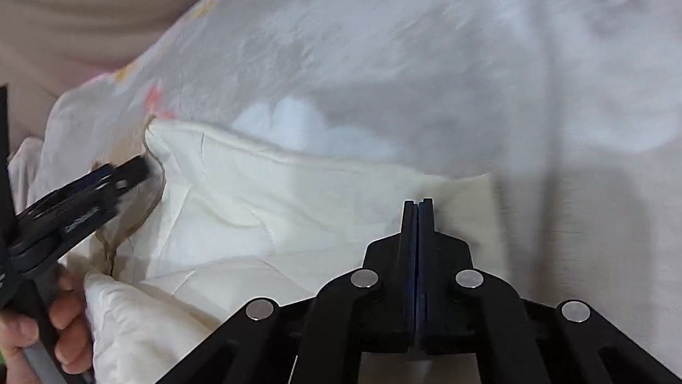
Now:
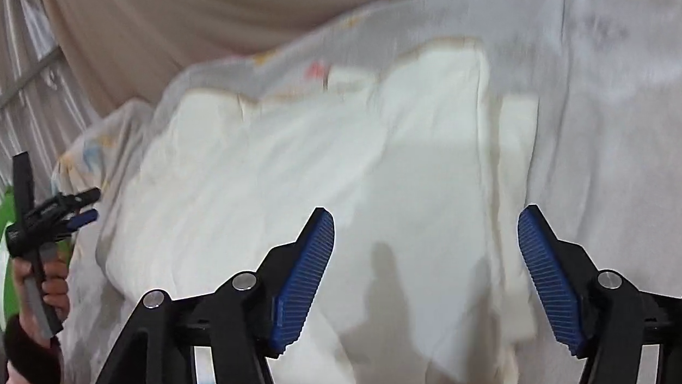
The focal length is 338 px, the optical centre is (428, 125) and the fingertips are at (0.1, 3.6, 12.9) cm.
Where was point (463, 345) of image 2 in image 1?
out of view
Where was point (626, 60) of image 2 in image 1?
[652, 57]
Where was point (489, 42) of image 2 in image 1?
[388, 20]
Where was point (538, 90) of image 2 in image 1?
[496, 132]
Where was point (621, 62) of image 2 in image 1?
[645, 63]
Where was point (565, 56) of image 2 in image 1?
[539, 50]
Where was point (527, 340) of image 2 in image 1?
out of view
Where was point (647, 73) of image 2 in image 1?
out of view
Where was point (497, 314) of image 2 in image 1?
out of view
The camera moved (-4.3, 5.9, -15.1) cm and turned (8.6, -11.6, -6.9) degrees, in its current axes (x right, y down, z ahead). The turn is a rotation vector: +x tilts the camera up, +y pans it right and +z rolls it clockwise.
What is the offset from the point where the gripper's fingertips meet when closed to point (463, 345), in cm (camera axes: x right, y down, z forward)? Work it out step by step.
Same point in image 1: out of view, so can't triangulate
Estimated depth ≈ 13.9 cm
Right of the camera ≈ 1.7 cm
Down from the camera ≈ 10.7 cm
From the fingertips = (right, down, depth) - fingertips = (1.7, 10.7, 13.9) - (0.1, 3.6, 12.9) = (1.6, 7.1, 1.0) cm
Would the fingertips close on that exact spot? no
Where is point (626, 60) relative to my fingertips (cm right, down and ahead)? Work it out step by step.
Same point in image 1: (652, 57)
Lens distortion: large, but it has little effect on this depth
Without the rotation = (652, 57) rotated by (-8.6, 11.6, 6.9) degrees = (768, 137)
Shift in x = 768 - 626 = 142 px
Pixels from centre = 768 - 428 = 340 px
Depth = (focal length * move right - pixels from centre * move ahead) / shift = (338 * (-4.3) - 340 * (-15.1)) / 142 = (-1453.4 - (-5134)) / 142 = 3680.6 / 142 = 25.9 cm
Right of the camera ≈ 17.7 cm
Down from the camera ≈ -5.9 cm
From the fingertips = (right, down, depth) - fingertips = (17.7, -5.9, 25.9) - (0.1, 3.6, 12.9) = (17.6, -9.5, 13.0) cm
Would the fingertips close on that exact spot? no
